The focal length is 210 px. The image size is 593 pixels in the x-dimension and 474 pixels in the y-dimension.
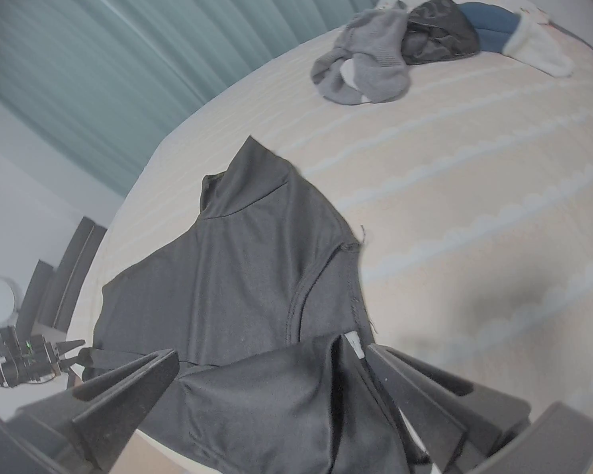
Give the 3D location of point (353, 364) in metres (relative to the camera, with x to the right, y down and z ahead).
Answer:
(0.043, 0.089, 0.130)

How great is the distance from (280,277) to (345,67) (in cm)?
36.4

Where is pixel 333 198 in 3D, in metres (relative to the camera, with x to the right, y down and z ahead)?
(0.040, -0.042, 0.222)

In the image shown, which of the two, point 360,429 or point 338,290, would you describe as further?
point 338,290

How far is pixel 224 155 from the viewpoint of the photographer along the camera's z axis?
0.427 metres

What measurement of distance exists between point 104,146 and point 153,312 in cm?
222.5

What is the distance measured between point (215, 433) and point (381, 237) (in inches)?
9.18

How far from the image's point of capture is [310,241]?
0.202 metres

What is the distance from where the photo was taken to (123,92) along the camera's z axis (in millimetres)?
1066

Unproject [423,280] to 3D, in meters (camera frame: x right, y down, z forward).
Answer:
(0.097, 0.032, 0.145)

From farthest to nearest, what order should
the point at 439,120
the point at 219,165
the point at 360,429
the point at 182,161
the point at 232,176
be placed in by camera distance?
the point at 182,161 → the point at 219,165 → the point at 232,176 → the point at 439,120 → the point at 360,429

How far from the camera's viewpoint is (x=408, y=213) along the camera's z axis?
0.579ft

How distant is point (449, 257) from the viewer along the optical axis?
142 millimetres

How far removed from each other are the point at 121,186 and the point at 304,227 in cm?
266.9

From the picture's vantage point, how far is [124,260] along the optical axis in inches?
17.34

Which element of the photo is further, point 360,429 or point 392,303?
point 392,303

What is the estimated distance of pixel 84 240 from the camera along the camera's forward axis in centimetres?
142.9

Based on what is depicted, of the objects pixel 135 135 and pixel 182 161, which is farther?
pixel 135 135

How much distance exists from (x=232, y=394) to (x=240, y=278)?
11.8 centimetres

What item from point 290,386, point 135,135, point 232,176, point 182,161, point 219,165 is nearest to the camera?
point 290,386

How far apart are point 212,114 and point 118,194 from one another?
2.106 m

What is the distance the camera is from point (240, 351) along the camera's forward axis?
6.75 inches

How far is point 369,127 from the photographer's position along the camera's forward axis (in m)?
0.255
